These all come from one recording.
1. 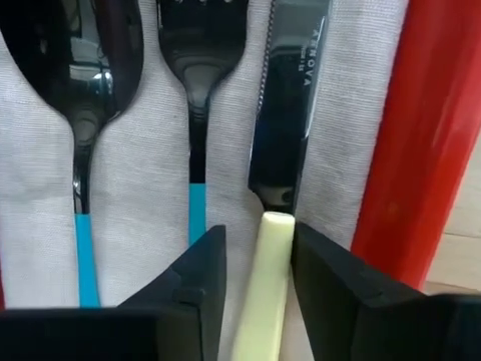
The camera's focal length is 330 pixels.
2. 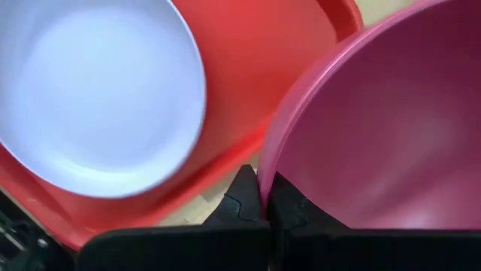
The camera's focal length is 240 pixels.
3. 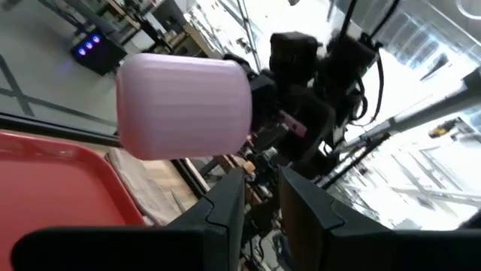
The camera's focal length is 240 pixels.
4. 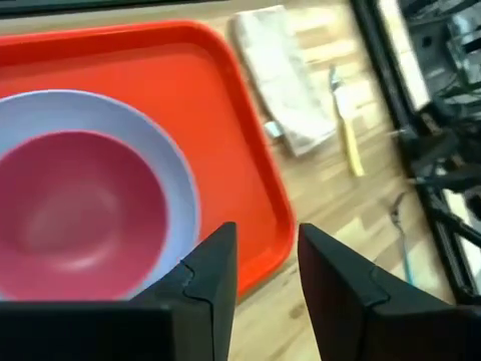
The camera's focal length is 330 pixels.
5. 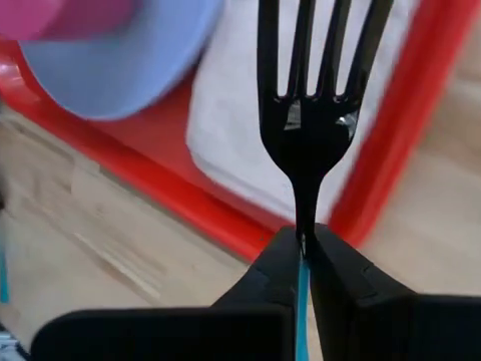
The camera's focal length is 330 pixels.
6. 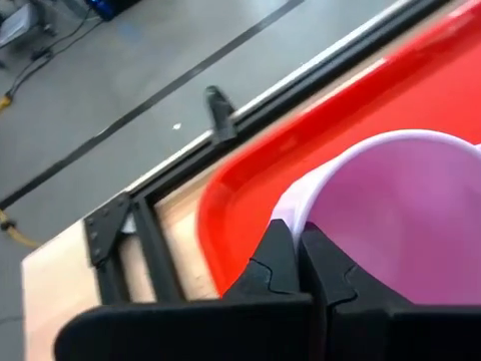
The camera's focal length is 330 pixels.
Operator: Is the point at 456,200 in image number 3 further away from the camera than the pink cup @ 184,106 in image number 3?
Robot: yep
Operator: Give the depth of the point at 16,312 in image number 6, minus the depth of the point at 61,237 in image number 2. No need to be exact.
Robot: 1240 mm
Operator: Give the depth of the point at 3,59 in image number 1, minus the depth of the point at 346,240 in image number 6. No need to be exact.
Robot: -58 mm
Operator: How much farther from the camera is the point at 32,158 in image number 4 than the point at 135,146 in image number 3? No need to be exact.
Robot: 78 mm
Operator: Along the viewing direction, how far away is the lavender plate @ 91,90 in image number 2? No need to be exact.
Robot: 277 mm
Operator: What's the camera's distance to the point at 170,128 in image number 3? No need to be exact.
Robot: 179 mm
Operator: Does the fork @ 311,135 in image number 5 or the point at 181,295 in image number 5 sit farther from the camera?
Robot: the point at 181,295 in image number 5
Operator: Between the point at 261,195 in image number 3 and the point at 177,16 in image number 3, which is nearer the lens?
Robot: the point at 261,195 in image number 3
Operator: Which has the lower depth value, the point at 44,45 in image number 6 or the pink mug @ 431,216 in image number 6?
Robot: the pink mug @ 431,216 in image number 6
